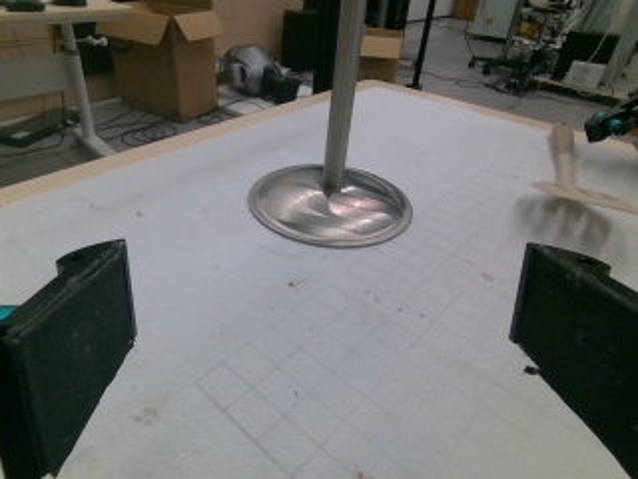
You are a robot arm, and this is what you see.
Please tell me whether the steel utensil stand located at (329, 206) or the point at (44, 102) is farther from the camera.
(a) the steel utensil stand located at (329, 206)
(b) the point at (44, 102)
b
